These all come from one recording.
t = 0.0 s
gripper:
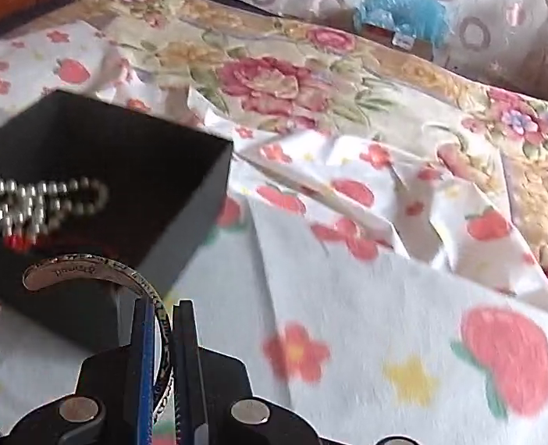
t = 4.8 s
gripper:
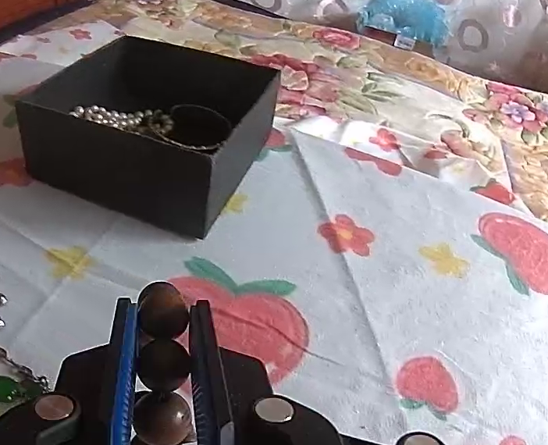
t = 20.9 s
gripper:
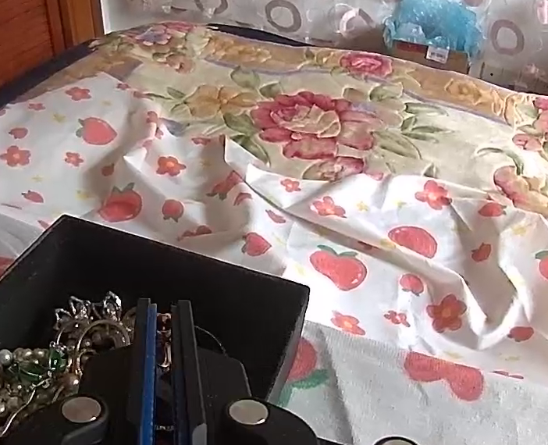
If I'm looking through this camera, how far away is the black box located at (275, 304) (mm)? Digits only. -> 201
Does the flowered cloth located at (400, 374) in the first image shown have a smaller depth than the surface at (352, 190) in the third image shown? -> yep
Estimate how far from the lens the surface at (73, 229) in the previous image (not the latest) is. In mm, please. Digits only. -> 252
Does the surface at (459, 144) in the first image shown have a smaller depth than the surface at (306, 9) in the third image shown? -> yep
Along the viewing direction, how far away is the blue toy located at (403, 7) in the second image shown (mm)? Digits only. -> 1845
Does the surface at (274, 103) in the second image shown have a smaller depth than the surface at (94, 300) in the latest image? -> nope
